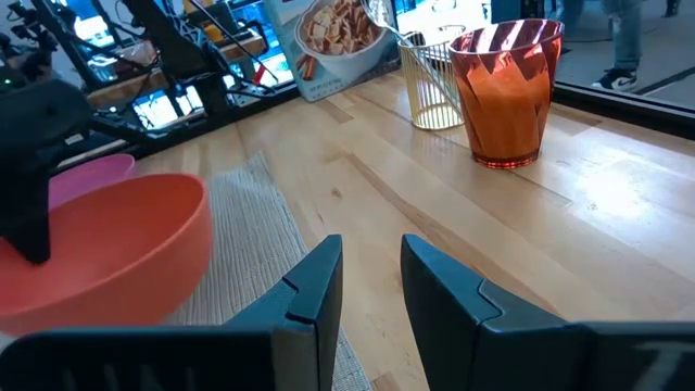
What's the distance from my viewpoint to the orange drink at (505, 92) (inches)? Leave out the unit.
11.4
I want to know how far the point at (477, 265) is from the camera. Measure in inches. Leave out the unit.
10.1
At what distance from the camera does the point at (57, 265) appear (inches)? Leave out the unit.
10.6
